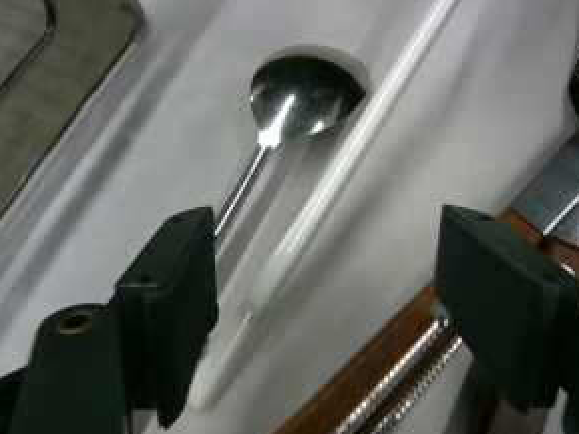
What's the range from the camera to the spoon? Use m. Round it. Reply in plain English.

About 0.14 metres.

How far do you reckon the surface at (206,35) is from the surface at (419,171)? Use m. Round it. Reply in plain English.

About 0.10 metres, straight-line.

Please tell me the depth of the white straw at (340,167) as seen from the camera. Use m. Round it. Reply in plain English.

Approximately 0.14 metres.

Let me know the depth of the surface at (312,143). Use m. Round it. Reply in plain English.

Roughly 0.15 metres.

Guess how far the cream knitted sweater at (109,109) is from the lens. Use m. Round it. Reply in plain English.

I can't spot any cream knitted sweater.

